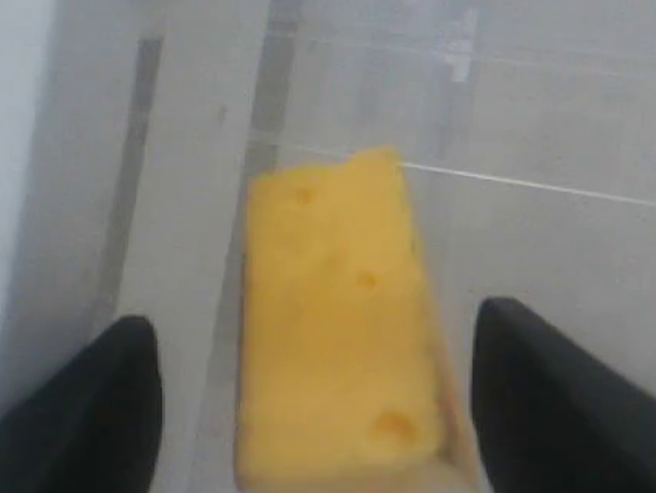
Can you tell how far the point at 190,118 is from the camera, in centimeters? 21
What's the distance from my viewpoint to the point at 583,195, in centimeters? 30
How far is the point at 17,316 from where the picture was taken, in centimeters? 10
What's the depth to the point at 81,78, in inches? 4
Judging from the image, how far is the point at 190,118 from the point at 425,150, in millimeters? 127
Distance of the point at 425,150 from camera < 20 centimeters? no
